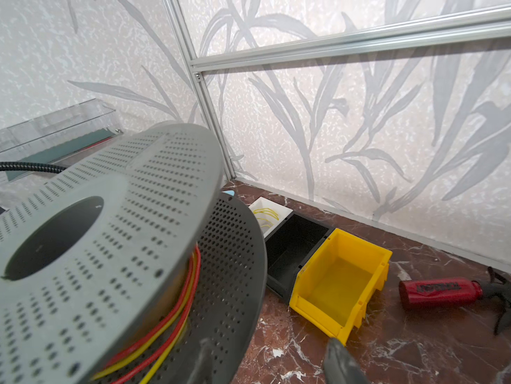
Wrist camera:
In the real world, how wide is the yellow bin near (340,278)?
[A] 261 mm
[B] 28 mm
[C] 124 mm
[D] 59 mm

C

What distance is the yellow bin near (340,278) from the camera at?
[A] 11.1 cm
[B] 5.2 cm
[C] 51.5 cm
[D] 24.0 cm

C

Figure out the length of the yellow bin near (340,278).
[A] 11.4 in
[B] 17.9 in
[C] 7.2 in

C

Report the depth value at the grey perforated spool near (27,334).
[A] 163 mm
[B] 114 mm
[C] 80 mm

C

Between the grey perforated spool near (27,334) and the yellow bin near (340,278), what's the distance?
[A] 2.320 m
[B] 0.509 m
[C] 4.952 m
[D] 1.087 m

B

